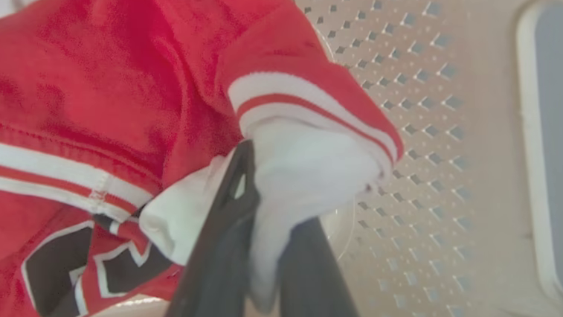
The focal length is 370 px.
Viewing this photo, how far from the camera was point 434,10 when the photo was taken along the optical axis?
0.145m

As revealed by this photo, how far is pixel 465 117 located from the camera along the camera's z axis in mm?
152

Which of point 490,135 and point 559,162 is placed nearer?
point 490,135

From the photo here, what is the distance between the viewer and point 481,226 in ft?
0.508

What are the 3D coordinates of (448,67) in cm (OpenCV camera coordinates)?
(7.1, -3.9, 15.2)

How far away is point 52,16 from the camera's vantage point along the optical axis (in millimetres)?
135

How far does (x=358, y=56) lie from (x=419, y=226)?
0.098 metres

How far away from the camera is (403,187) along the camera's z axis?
20.3 centimetres

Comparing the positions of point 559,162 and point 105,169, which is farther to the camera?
point 559,162

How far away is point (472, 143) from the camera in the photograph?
6.00 inches

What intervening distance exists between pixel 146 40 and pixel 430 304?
0.175 m

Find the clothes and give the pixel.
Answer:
(311, 160)

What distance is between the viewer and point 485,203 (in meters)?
0.151

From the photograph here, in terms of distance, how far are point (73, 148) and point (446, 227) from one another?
0.165m

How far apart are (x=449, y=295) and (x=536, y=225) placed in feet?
0.184

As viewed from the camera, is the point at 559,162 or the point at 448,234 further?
the point at 559,162

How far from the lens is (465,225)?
0.537ft

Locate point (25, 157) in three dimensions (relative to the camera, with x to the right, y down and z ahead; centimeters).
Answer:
(-9.3, 0.0, 12.8)
